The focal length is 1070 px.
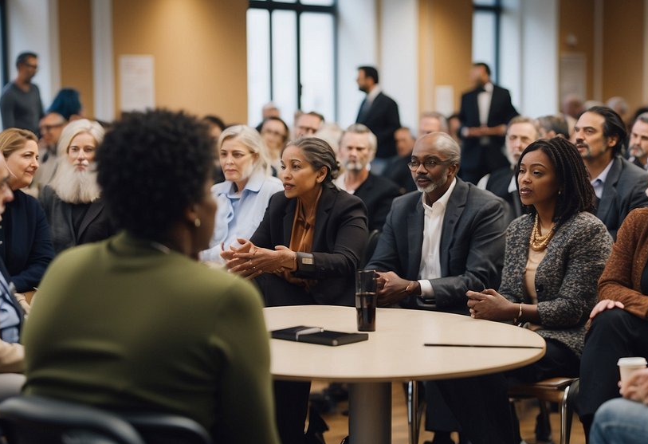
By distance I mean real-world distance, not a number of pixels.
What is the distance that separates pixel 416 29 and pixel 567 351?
35.4 feet

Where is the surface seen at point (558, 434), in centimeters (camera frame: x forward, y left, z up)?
(518, -115, -104)

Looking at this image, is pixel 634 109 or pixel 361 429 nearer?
pixel 361 429

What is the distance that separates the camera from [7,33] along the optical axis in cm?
1132

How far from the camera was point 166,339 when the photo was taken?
6.85 ft

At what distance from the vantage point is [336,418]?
5.47m

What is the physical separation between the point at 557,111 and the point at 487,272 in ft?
41.7

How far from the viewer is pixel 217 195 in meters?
5.47

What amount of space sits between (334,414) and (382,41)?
9823 mm

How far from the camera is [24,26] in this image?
11193 millimetres

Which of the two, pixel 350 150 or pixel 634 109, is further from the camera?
pixel 634 109

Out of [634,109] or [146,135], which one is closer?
[146,135]

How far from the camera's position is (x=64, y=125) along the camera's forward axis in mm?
8943

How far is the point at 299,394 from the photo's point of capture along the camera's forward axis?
4.17m

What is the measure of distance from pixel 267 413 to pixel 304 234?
2.65 m

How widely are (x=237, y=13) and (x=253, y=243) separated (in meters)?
8.44

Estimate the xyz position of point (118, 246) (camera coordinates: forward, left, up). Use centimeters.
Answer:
(223, 43, -5)

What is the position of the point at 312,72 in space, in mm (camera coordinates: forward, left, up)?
(14647, 161, 2033)

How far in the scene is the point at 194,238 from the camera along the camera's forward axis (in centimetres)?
231

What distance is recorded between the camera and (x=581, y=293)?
4.09 m

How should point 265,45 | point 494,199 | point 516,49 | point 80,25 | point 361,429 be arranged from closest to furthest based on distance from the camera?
point 361,429
point 494,199
point 80,25
point 265,45
point 516,49

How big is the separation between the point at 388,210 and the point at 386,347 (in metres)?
2.94

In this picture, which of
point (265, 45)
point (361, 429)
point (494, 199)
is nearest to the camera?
point (361, 429)
